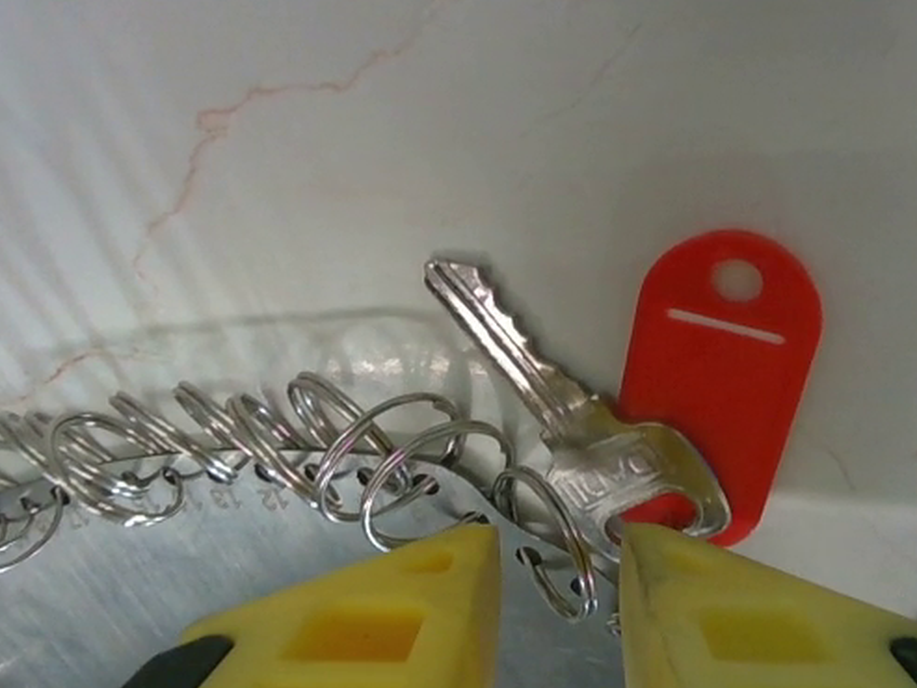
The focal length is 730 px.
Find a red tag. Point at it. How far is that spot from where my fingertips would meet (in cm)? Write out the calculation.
Where the fingertips would meet: pixel (561, 560), depth ≈ 9.4 cm
Red tag: pixel (730, 313), depth ≈ 8.9 cm
Ahead = object depth - fingertip depth = 8.9 - 9.4 = -0.5 cm
Right of the fingertips ≈ 2.0 cm
Down from the fingertips ≈ -3.2 cm
Total distance = √(ahead² + right² + down²) = √((-0.5)² + 2.0² + (-3.2)²) = 3.8 cm
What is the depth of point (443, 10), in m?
0.083
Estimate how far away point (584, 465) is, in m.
0.105
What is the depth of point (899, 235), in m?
0.081
